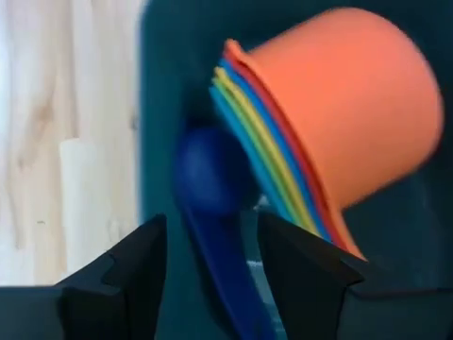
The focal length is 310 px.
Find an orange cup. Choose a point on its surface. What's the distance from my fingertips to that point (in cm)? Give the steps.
Where the fingertips would meet: at (211, 225), depth ≈ 11.0 cm
Orange cup: at (343, 70), depth ≈ 11.6 cm
Forward = object depth − fingertip depth = 11.6 − 11.0 = 0.6 cm
Right of the fingertips ≈ 5.1 cm
Down from the fingertips ≈ -5.8 cm
Total distance = √(forward² + right² + down²) = √(0.6² + 5.1² + (-5.8)²) = 7.7 cm
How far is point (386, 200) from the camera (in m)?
0.174
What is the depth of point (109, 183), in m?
0.244
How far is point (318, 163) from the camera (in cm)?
11.7
